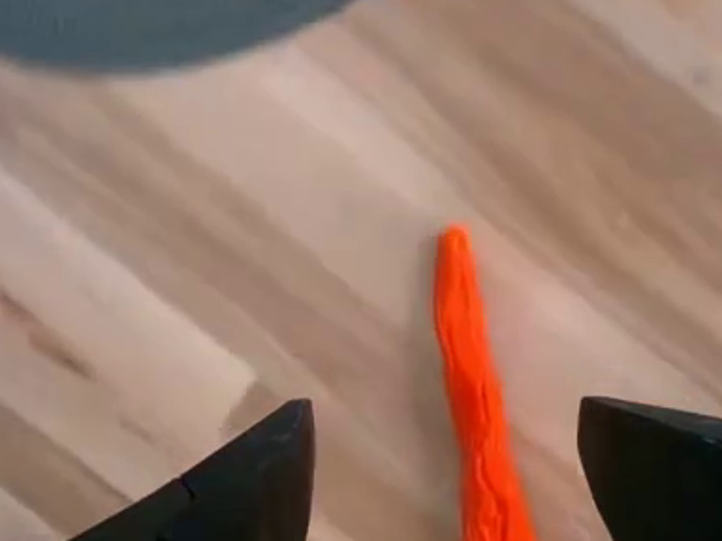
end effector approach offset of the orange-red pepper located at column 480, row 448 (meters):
0.08
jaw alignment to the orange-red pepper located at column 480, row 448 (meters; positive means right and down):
0.02, 0.05
